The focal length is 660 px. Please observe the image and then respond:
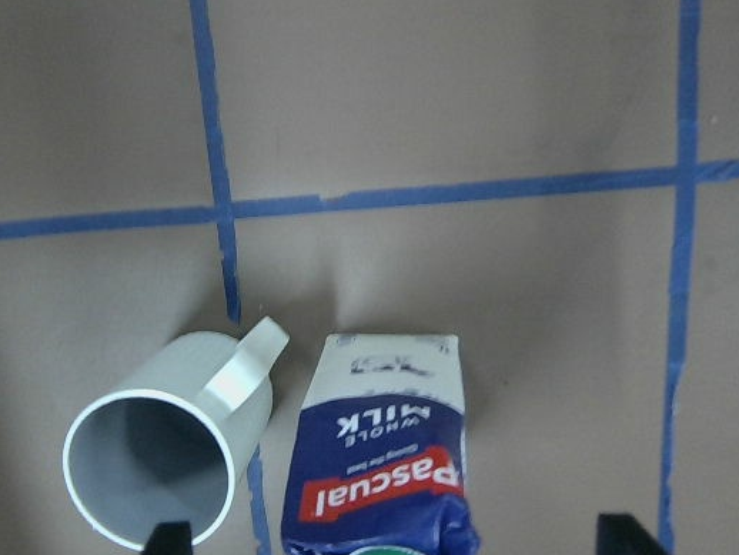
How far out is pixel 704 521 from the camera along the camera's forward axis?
1.276 ft

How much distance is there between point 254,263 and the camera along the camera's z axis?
37.0cm

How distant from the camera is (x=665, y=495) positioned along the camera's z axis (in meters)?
0.39

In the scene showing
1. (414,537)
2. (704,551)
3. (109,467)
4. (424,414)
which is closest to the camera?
(414,537)

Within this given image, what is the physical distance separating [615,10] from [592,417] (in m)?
0.22

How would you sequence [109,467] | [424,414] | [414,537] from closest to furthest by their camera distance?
[414,537], [424,414], [109,467]

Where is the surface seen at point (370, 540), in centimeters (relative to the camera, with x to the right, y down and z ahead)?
(0.0, 8.0, 20.1)

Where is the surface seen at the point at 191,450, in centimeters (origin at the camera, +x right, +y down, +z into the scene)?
(-10.2, 9.9, 37.4)

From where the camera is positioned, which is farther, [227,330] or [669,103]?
[227,330]

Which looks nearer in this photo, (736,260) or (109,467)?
(109,467)

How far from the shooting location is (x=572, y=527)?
39.5 cm

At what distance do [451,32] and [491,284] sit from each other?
0.436 feet

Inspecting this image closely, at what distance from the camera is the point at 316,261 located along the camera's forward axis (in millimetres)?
367

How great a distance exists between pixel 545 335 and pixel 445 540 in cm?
18.7

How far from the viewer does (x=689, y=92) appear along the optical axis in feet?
1.10

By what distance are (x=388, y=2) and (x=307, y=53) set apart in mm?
48

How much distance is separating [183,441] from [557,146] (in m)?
0.26

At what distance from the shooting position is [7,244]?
37.6 cm

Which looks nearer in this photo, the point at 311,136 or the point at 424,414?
the point at 424,414

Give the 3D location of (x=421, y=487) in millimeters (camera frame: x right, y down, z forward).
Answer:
(17, 67, 212)

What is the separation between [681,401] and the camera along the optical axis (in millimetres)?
373

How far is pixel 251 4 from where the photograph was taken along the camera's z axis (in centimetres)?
33.7

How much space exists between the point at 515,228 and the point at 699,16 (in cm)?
13.3
